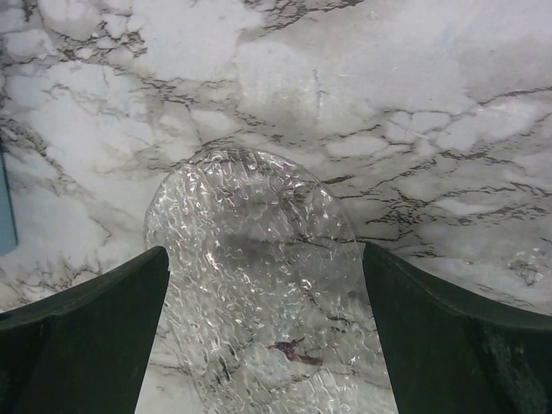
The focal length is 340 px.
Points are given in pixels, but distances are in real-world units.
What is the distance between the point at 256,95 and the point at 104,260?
0.447 ft

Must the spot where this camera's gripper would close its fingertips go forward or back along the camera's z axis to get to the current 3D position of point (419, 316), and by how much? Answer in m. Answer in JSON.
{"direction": "back", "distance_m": 0.060}

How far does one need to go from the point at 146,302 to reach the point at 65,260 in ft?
0.417

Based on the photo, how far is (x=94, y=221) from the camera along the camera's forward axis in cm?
19.8

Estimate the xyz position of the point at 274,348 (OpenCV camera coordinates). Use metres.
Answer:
(-0.002, 0.075, 0.181)

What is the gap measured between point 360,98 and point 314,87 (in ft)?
0.064

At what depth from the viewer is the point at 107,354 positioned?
0.312 feet

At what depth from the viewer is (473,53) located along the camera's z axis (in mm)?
121

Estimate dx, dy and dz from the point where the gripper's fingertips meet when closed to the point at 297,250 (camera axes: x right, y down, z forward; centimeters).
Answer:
(1.5, 0.0, 1.3)

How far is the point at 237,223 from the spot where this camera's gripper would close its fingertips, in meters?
0.027

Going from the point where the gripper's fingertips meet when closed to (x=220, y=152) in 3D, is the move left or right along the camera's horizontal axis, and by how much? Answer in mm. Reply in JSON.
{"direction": "left", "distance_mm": 22}

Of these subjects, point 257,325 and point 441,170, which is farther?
point 257,325

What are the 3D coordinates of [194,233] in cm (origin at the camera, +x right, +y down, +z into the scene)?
(-4.4, 1.3, 17.8)

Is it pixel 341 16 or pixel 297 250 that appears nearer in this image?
pixel 341 16

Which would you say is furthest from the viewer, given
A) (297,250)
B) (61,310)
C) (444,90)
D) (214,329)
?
(214,329)

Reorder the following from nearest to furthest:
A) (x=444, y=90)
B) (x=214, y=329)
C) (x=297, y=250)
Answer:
(x=444, y=90), (x=297, y=250), (x=214, y=329)

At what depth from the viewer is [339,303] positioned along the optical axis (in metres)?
0.163

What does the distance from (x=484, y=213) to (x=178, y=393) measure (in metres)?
0.201

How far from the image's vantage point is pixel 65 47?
0.174m

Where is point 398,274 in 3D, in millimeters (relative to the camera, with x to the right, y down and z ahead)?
(37, 20, 105)

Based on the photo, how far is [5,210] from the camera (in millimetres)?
209

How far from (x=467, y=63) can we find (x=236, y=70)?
3.63 inches

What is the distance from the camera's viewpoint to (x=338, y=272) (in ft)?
0.521

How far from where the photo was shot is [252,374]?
0.190 meters

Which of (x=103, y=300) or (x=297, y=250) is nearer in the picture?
(x=103, y=300)

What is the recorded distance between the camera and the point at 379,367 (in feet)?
0.540

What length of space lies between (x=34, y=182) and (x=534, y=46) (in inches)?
10.12
